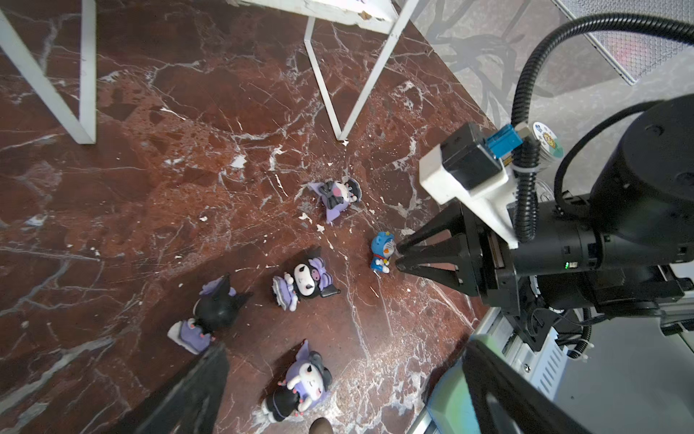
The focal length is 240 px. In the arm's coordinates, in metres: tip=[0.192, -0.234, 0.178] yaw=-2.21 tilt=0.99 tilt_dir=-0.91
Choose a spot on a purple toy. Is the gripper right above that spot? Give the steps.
Purple toy: at (300, 383)
Going straight down, the gripper lands at: (276, 353)
Error right in the image ≈ 0.017 m
Error up in the image ≈ -0.021 m
Image right, in the arm's axes = (cos(yaw), sin(yaw)) = (cos(-2.21), sin(-2.21)) = (-0.597, -0.803)
Image up, in the arm's axes = (-sin(yaw), cos(yaw)) = (0.803, -0.597)
Move = error right × image right + error up × image up = 0.017 × (-0.597, -0.803) + (-0.021) × (0.803, -0.597) = (-0.027, -0.001) m
Goal = tip + move = (0.192, -0.234) + (-0.027, -0.001) = (0.165, -0.235) m
Distance to move = √((-0.027)² + (-0.001)²) = 0.027 m
Lined up (within 0.02 m)? 0.027 ≥ 0.02, so no
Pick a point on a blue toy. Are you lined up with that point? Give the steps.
Blue toy: at (381, 250)
Going straight down, the gripper lands at: (276, 353)
Error right in the image ≈ 0.116 m
Error up in the image ≈ 0.107 m
Image right, in the arm's axes = (cos(yaw), sin(yaw)) = (cos(-2.21), sin(-2.21)) = (-0.597, -0.803)
Image up, in the arm's axes = (-sin(yaw), cos(yaw)) = (0.803, -0.597)
Move = error right × image right + error up × image up = 0.116 × (-0.597, -0.803) + 0.107 × (0.803, -0.597) = (0.017, -0.157) m
Goal = tip + move = (0.192, -0.234) + (0.017, -0.157) = (0.209, -0.391) m
Distance to move = √(0.017² + (-0.157)²) = 0.158 m
Lined up (within 0.02 m)? 0.158 ≥ 0.02, so no
